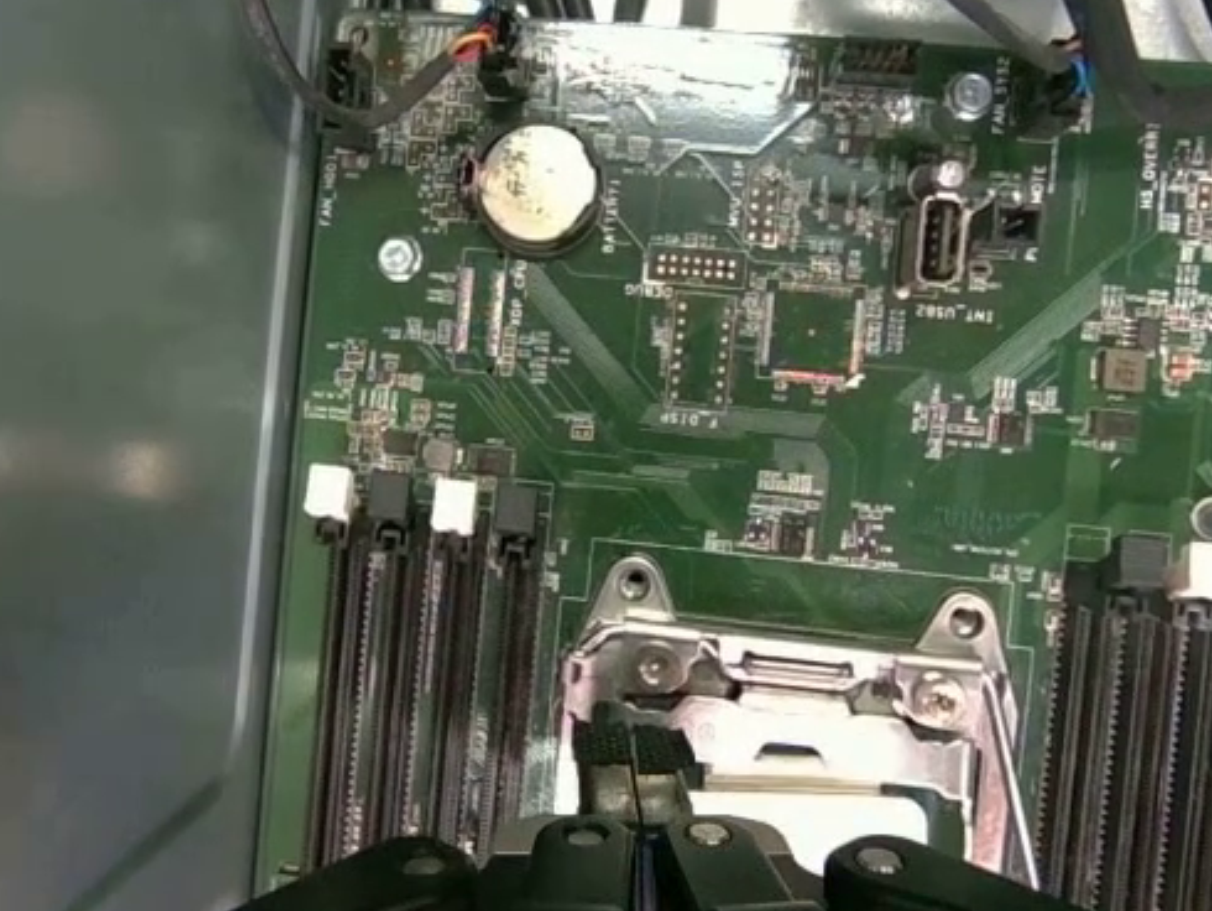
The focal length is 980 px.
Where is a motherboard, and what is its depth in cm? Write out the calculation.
Pixel: (810, 402)
Endpoints: (820, 814), (883, 44)
Span in pixels = √((883 - 820)² + (814 - 44)²) = 773 px
Physical span ≈ 12.8 cm
Depth = focal length · physical span / span in pixels = 980 · 12.8 / 773 = 16.2 cm
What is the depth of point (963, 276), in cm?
16.6
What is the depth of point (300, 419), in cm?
17.6
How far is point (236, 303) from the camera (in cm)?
15.4
